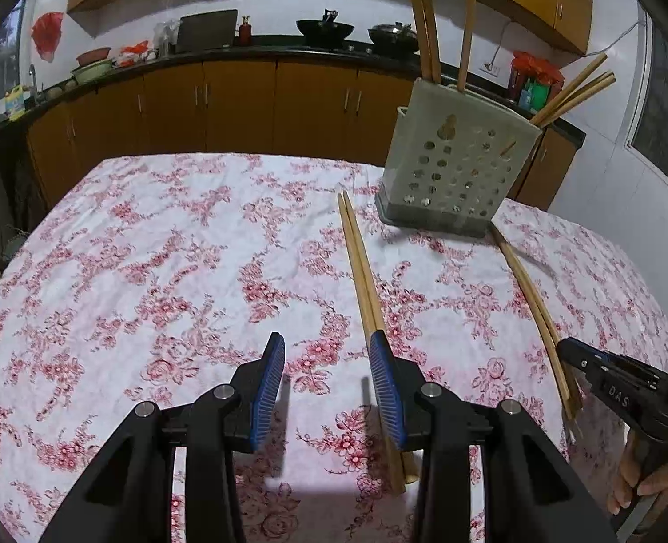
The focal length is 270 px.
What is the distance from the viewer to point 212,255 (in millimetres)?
205

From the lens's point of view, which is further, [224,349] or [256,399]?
[224,349]

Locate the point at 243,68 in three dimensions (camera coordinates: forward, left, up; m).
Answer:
(0.995, 0.426, 0.970)

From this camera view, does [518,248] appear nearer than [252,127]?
Yes

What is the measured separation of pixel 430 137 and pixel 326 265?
139mm

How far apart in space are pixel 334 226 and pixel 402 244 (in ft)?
0.214

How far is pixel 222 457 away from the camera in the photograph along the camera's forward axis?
0.171 feet

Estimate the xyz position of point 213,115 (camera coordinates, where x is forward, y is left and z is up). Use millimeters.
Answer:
(1156, 618, 807)

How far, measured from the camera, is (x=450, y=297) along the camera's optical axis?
212 millimetres

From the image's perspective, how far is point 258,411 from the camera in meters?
0.073

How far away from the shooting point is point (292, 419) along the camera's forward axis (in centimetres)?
13.2

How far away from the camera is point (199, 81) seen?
100.5 cm

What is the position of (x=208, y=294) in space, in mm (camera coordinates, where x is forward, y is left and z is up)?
(179, 89, -17)

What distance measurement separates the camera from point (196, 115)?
1.142 m

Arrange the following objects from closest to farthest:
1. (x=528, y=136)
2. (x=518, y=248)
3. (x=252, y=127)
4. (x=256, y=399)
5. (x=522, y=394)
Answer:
(x=256, y=399) < (x=522, y=394) < (x=528, y=136) < (x=518, y=248) < (x=252, y=127)

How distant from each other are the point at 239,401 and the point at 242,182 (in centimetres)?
26.3

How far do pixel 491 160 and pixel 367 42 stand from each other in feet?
5.653

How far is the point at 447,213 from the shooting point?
0.858 ft

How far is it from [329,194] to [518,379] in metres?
0.256

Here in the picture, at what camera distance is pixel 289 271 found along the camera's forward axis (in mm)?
206

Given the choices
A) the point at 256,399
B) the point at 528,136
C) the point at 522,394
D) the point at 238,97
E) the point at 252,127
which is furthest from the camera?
the point at 252,127

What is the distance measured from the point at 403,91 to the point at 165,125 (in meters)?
1.273

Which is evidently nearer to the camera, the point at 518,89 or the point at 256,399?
the point at 256,399
